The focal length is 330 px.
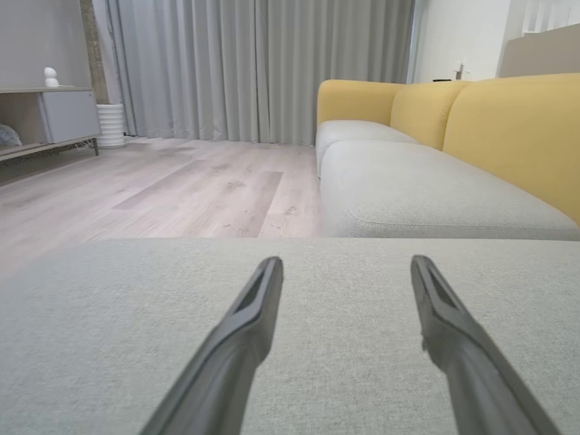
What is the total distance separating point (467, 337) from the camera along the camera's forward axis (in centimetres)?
6.7

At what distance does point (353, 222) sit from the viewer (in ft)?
2.190

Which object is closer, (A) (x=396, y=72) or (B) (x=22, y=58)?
(B) (x=22, y=58)

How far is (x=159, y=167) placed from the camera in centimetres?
246.5

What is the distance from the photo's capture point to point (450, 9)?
2295 mm

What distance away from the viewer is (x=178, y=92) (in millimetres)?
3620

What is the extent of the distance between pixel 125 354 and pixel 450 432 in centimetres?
23.4

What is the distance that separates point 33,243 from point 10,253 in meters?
0.079

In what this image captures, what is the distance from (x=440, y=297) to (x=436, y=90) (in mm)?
1961

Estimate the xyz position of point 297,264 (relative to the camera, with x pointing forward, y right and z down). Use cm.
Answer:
(37.7, 0.9, 5.4)

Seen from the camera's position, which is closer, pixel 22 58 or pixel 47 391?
pixel 47 391

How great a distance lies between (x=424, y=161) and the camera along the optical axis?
3.478 feet

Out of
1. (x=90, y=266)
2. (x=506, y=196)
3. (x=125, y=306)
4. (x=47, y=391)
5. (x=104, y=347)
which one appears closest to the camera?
(x=47, y=391)

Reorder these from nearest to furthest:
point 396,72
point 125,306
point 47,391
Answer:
1. point 47,391
2. point 125,306
3. point 396,72

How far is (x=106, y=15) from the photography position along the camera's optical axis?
11.250 ft

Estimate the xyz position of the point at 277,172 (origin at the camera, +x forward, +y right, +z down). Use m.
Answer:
(2.408, -0.078, -0.317)

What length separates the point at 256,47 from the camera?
341.6 cm

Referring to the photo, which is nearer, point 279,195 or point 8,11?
point 279,195

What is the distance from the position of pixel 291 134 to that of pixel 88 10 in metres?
1.920

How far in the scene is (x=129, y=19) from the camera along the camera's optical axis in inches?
135.43

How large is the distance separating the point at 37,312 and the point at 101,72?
3257mm

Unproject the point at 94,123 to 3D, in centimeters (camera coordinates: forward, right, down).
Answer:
(272.4, -144.7, -69.7)

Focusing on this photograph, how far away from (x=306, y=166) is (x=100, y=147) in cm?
179.5
